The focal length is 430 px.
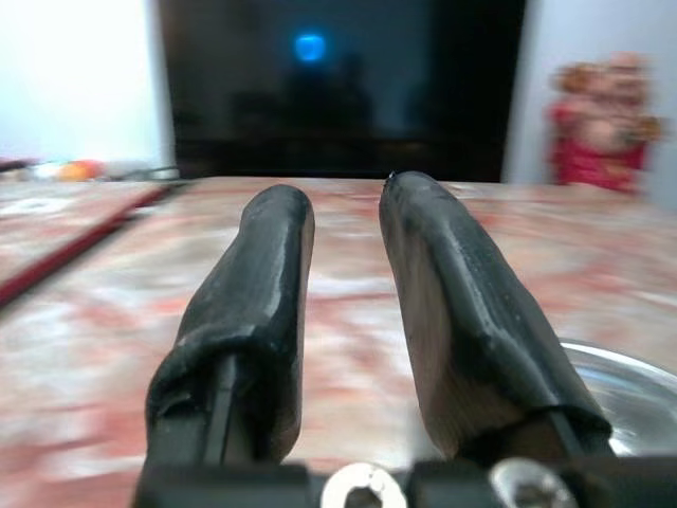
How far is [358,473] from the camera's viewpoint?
54mm

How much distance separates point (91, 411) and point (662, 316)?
0.48 m

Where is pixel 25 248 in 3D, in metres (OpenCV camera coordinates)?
(-0.381, 0.002, 0.524)

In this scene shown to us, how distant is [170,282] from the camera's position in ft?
1.59

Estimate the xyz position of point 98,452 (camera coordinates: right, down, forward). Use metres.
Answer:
(-0.143, 0.124, 0.256)

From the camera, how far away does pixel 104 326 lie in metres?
0.40

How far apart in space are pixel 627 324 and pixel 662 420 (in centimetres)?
19.1

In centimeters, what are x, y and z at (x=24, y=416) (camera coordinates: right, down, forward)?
(-21.0, 11.5, 28.8)

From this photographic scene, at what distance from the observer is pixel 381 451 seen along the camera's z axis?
9.83 inches

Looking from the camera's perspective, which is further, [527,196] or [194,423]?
[527,196]

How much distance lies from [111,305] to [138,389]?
16.2 centimetres

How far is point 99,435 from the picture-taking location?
26.9cm

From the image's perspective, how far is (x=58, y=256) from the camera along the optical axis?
1.771ft

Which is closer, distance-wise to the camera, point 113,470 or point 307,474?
point 307,474

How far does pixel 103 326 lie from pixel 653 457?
42.8 cm

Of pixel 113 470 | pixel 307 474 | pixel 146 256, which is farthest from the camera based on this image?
pixel 146 256

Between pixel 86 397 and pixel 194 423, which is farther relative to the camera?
pixel 86 397

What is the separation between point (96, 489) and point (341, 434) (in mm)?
139

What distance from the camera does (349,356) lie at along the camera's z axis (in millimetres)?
342

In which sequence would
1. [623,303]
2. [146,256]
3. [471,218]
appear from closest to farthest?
[471,218] → [623,303] → [146,256]

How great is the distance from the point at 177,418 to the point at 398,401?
0.25 metres

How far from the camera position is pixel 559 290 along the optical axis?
44.5cm

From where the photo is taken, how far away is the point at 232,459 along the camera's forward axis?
6.2cm
